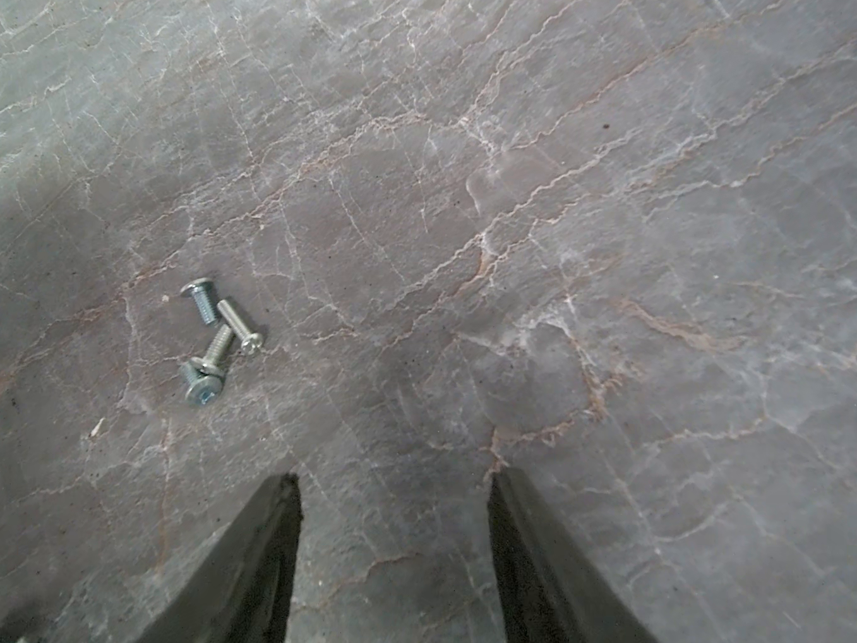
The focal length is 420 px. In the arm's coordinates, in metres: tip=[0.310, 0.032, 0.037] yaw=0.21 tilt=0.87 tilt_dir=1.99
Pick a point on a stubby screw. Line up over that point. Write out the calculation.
Stubby screw: at (252, 342)
Spot straight below the gripper: (419, 495)
Error right in the picture ≈ -0.057 m
Error up in the picture ≈ 0.043 m
Picture right, in the arm's axes = (cos(yaw), sin(yaw)) = (cos(0.21), sin(0.21)) = (0.978, 0.208)
Picture up, in the arm's axes = (-sin(yaw), cos(yaw)) = (-0.208, 0.978)
Move = error right × picture right + error up × picture up = -0.057 × (0.978, 0.208) + 0.043 × (-0.208, 0.978) = (-0.065, 0.030) m
Goal = tip + move = (0.310, 0.032) + (-0.065, 0.030) = (0.245, 0.062) m
Distance to move = √((-0.065)² + 0.030²) = 0.072 m
Lined up to begin with (within 0.02 m)? 0.072 ≥ 0.02, so no
